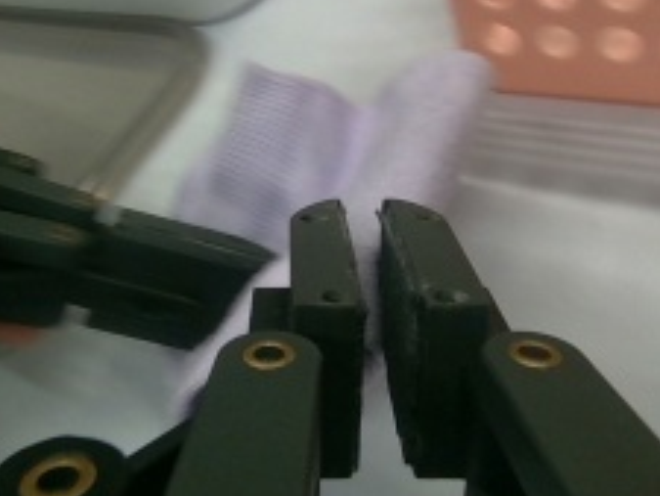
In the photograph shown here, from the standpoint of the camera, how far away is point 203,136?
22.1cm

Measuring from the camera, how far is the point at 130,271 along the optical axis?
0.447ft

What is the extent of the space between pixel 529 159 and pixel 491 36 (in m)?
0.04

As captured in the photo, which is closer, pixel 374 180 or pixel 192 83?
pixel 374 180

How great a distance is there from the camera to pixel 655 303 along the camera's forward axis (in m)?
0.14

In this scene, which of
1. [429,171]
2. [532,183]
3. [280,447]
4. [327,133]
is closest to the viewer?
[280,447]

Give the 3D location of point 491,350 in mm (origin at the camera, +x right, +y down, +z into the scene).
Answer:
(18, 11, 71)

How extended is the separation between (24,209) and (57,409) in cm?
5.9

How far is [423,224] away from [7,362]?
14.6 centimetres

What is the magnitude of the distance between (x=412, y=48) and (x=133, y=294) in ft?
0.43

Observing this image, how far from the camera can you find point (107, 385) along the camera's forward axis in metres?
0.17

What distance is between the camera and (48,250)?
0.402 feet

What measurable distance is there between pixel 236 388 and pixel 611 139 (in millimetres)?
140

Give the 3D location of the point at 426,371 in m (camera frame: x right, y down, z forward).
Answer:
(0.011, 0.014, 0.076)

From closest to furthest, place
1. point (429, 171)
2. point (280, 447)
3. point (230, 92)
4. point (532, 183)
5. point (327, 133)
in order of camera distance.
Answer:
point (280, 447) < point (429, 171) < point (327, 133) < point (532, 183) < point (230, 92)

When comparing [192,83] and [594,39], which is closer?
[594,39]

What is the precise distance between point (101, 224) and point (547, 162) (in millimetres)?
114

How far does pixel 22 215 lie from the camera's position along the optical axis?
13.1 cm

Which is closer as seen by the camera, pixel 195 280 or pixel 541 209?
pixel 195 280

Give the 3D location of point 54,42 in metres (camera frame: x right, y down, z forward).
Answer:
(-0.130, -0.097, 0.291)

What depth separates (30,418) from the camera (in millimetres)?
172

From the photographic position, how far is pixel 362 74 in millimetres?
215

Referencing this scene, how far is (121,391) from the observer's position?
0.17m
